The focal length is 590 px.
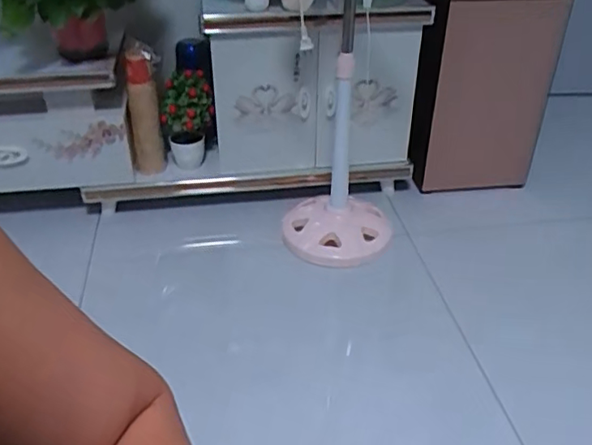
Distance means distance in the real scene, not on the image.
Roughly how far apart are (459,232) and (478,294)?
0.17m

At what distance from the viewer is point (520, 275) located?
157.5 cm

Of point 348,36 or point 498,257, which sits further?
point 498,257

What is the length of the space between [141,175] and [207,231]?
0.22m

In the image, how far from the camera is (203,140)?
4.790ft

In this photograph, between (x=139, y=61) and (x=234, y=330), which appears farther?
(x=234, y=330)

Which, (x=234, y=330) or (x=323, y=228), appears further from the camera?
(x=234, y=330)

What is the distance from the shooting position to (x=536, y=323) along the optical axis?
1.56 m

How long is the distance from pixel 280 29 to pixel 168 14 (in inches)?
12.19

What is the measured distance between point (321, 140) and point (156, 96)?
1.331 feet

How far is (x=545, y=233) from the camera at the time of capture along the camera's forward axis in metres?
1.57

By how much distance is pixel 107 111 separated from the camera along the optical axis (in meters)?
1.38

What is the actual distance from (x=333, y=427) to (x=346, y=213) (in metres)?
0.59

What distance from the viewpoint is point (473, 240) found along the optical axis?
5.235 feet

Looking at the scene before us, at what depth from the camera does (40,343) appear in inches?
10.79

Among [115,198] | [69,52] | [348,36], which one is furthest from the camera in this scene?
[115,198]

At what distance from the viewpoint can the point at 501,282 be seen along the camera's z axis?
5.210 feet

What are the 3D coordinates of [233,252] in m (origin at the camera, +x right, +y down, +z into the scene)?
(-0.166, 0.079, 1.571)

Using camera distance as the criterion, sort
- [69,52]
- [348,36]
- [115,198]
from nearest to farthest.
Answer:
[348,36], [69,52], [115,198]

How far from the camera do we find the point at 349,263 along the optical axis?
4.551ft

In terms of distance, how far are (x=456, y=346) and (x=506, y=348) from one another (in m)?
0.29

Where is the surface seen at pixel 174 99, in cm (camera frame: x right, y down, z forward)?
(-28.5, -28.9, 138.2)

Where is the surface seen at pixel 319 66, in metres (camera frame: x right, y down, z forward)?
(0.050, -0.337, 1.268)
